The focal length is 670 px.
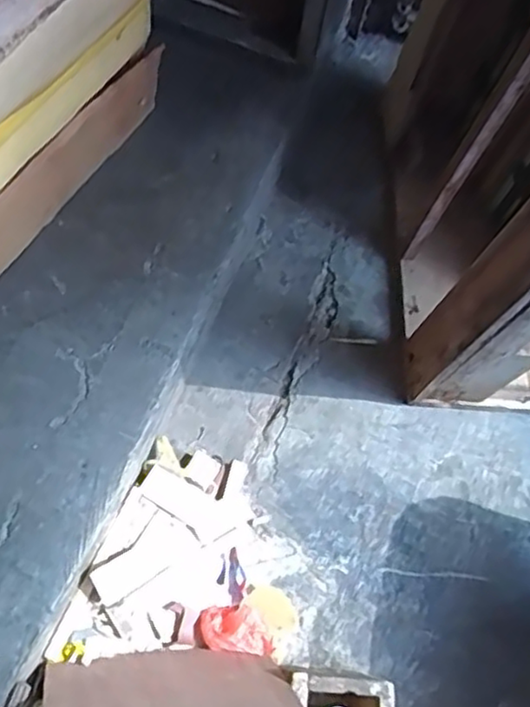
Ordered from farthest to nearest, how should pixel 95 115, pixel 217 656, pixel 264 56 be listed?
1. pixel 264 56
2. pixel 95 115
3. pixel 217 656

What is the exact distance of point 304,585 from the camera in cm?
109.3

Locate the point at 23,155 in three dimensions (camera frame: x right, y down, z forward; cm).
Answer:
(-35.2, -28.7, 96.3)

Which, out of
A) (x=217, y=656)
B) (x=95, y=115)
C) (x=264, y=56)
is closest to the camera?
(x=217, y=656)

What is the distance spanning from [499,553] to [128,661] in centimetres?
63.5

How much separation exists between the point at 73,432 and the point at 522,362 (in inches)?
27.58

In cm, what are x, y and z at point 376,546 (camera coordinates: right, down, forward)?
(18.5, 32.5, 114.5)

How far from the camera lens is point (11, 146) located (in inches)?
36.50

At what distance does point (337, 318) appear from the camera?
1297 millimetres

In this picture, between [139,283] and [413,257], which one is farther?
[413,257]

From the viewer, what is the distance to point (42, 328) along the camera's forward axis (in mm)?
1067

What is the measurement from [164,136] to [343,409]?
589mm

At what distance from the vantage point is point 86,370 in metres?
1.05

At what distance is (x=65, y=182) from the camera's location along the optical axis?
3.647 feet

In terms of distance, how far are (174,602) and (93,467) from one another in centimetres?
23.7

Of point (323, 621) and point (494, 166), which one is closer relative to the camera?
point (323, 621)

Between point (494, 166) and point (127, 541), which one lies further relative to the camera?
point (494, 166)

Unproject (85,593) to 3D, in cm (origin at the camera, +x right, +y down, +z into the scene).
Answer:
(-26.8, 35.9, 98.4)

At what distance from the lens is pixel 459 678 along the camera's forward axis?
108.4 cm

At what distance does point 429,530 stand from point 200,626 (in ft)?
1.41

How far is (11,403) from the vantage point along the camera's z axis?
3.311 ft

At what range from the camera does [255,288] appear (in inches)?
52.42

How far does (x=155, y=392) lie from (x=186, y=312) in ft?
0.48
